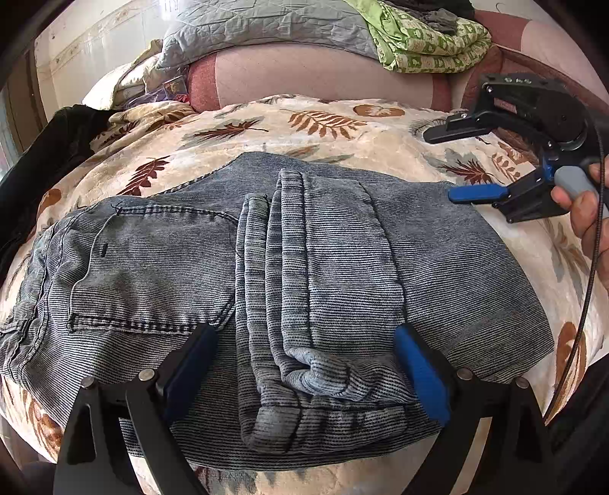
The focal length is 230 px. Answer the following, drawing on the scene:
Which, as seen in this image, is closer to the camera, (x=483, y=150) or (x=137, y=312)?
(x=137, y=312)

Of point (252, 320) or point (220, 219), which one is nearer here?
point (252, 320)

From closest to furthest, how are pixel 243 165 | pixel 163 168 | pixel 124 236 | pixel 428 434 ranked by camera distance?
1. pixel 428 434
2. pixel 124 236
3. pixel 243 165
4. pixel 163 168

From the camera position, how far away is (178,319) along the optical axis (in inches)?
4.26

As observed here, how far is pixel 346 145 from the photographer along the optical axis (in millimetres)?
274

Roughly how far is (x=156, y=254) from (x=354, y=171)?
6.77 inches

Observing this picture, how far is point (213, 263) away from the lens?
13.4 centimetres

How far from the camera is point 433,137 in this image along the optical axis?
0.453ft

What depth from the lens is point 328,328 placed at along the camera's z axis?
0.106 metres

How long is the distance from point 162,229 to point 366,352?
0.150m

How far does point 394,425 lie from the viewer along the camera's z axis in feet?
0.224

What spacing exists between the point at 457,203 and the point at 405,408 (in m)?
0.179

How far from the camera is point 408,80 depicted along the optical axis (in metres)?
0.461

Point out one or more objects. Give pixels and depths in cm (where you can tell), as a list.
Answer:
- pink bolster (324,72): 45.6 cm
- green patterned cloth (430,41)
- black garment (57,140)
- leaf-print blanket (342,126): 30.4 cm
- grey quilted pillow (266,23)

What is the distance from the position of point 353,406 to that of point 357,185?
0.149 meters

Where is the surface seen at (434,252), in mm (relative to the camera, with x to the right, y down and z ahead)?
(86, -6, 137)

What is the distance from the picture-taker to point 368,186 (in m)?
0.175

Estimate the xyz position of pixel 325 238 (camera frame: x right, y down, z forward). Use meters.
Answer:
(0.013, -0.014, 0.135)
